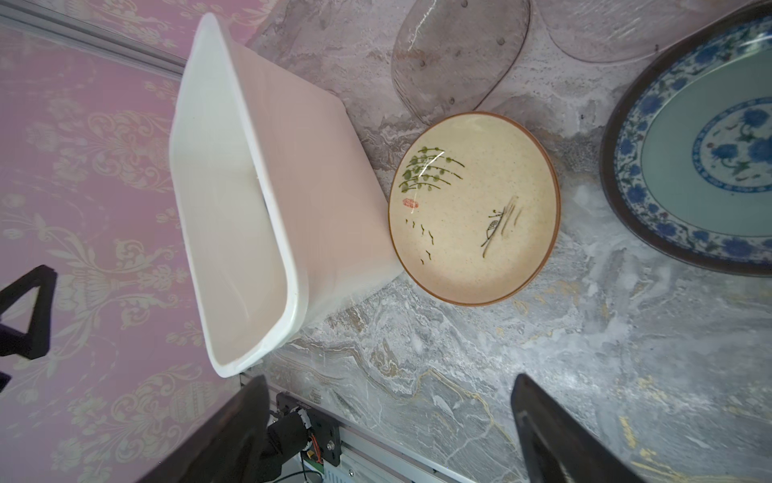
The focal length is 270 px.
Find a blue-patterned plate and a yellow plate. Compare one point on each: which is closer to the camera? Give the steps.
Blue-patterned plate: pixel (687, 139), depth ≈ 18.9 cm
Yellow plate: pixel (475, 190), depth ≈ 28.7 cm
Depths: 18.9 < 28.7
Answer: blue-patterned plate
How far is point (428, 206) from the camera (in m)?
0.322
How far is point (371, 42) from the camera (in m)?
0.377
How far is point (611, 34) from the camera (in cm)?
21.5
